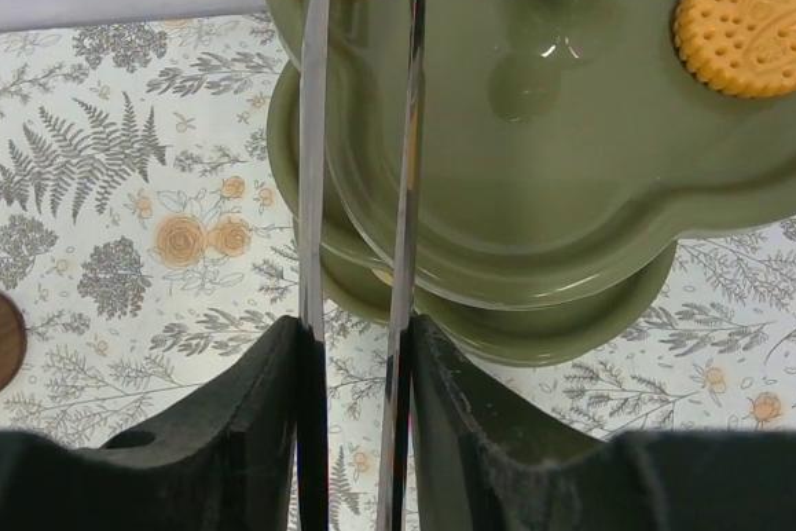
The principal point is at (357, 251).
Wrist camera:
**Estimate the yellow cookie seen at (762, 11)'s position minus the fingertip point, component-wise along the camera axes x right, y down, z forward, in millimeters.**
123, -91, 28

